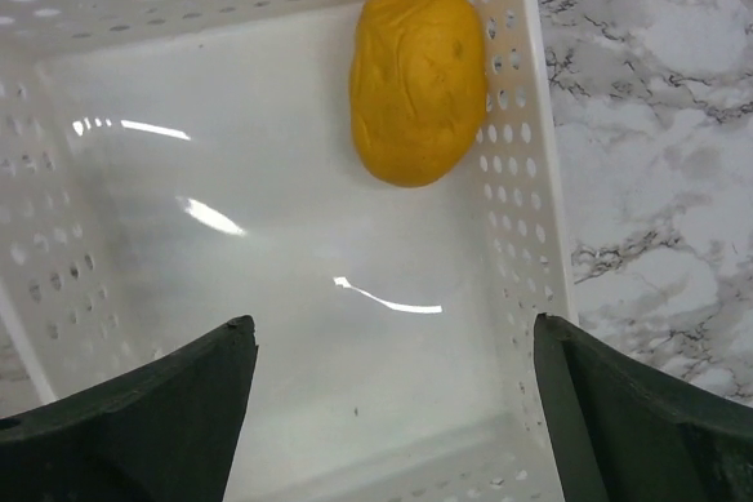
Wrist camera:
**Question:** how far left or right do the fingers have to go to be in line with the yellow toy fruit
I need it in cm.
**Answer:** 0.7 centimetres right or so.

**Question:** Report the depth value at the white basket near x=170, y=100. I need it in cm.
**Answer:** The white basket sits about 23.7 centimetres away.

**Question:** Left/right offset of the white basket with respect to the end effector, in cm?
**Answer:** Best guess: 11.0 centimetres left.

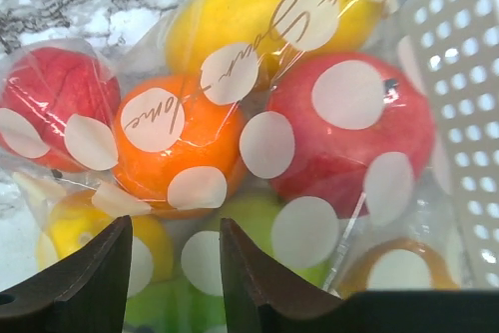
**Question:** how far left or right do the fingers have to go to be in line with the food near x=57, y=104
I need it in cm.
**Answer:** 5.7 centimetres left or so.

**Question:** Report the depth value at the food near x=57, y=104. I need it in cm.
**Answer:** The food near x=57, y=104 sits about 18.3 centimetres away.

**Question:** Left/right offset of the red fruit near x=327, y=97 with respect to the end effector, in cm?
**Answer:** Best guess: 6.1 centimetres right.

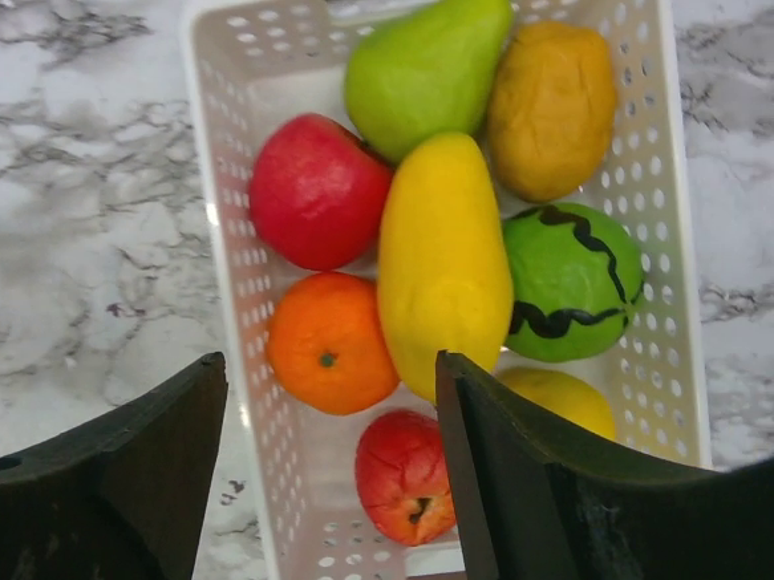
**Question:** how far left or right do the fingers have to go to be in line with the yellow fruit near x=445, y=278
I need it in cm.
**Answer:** 4.4 centimetres right or so.

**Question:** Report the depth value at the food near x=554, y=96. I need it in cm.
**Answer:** The food near x=554, y=96 sits about 24.2 centimetres away.

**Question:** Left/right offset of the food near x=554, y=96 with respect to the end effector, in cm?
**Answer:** Best guess: 10.1 centimetres right.

